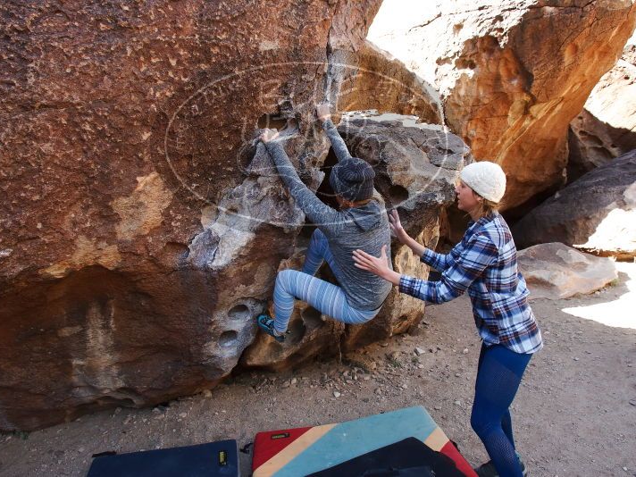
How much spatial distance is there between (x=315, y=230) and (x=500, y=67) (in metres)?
3.55

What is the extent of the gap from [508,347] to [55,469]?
2.38 m

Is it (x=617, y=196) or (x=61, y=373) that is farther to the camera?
(x=617, y=196)

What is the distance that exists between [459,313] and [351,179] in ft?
8.95

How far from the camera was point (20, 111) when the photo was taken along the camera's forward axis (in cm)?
193

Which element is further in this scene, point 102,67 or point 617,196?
point 617,196

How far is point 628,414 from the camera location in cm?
306

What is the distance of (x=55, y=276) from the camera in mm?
2233

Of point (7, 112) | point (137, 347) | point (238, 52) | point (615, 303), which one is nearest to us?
point (7, 112)

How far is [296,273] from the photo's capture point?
2492mm

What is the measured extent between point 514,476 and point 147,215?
2.01m

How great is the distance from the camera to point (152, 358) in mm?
2820

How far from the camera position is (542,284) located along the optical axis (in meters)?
4.93

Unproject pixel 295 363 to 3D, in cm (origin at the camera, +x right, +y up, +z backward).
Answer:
(-15, -84, -338)

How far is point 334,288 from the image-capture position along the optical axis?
8.04ft

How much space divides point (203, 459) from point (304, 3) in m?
2.32

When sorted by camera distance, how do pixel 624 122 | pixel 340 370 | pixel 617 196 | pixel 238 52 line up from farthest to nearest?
pixel 624 122 → pixel 617 196 → pixel 340 370 → pixel 238 52

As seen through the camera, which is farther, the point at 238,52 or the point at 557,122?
the point at 557,122

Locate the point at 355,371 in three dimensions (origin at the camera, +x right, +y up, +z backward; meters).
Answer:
(0.26, -0.91, -3.45)

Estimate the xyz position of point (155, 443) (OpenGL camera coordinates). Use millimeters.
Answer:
(-911, -1151, -2799)

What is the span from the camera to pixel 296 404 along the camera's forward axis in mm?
3121

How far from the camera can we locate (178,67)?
2.18 meters

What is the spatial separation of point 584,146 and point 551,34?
3.16 m
